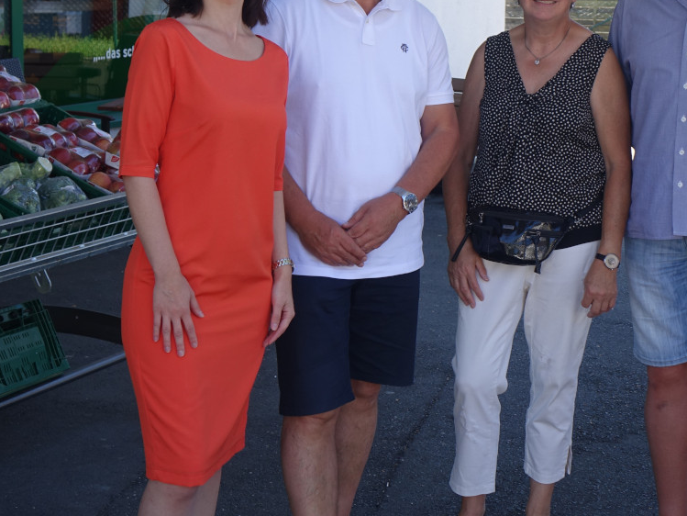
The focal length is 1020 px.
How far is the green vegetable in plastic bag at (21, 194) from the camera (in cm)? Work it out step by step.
Edges: (0, 195), (39, 195)
Real size: about 13.1 cm
Size in pixels = 39 - 0 = 39 px
Distance from the camera = focal length * real size / size in pixels = 1020 * 13.1 / 39 = 342.6 cm
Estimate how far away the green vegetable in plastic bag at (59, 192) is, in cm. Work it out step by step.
Edges: (41, 204), (85, 194)
Real size: about 16.0 cm
Size in pixels = sqrt((85 - 41)^2 + (204 - 194)^2) = 45 px
Distance from the camera = focal length * real size / size in pixels = 1020 * 16.0 / 45 = 362.7 cm
